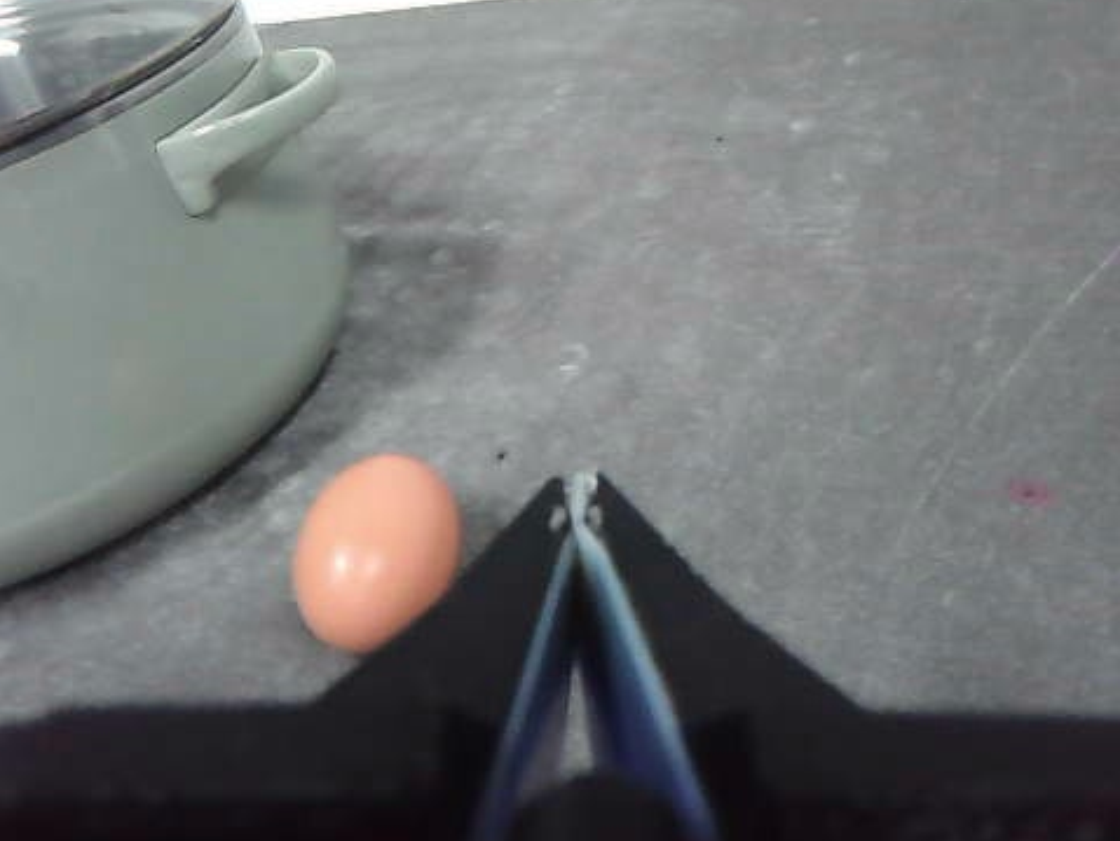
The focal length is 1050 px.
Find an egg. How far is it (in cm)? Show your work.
Position in the image: (380, 535)
Edge pixels: (300, 609), (448, 487)
Apparent size = √((448 − 300)² + (609 − 487)²) = 192 px
Actual size ≈ 4.9 cm
Depth = focal length × actual size ÷ apparent size = 1050 × 4.9 ÷ 192 = 26.8 cm
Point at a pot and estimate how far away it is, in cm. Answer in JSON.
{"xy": [83, 254], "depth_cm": 29.1}
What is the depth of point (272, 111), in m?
0.31
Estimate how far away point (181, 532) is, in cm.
34.6
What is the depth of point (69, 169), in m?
0.28
